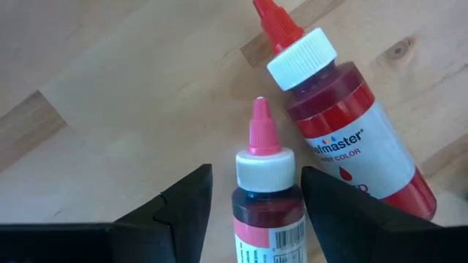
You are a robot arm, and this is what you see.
> The larger red bottle @ x=337, y=113 vs. the dark red bottle @ x=268, y=210: which is farther from the gripper fingertips?
the larger red bottle
> Should the gripper move down or up in the image if it needs to back off from the white cap @ x=311, y=53?
down
> Which side of the jaws is the white cap @ x=311, y=53 on in the picture, left or right?
right
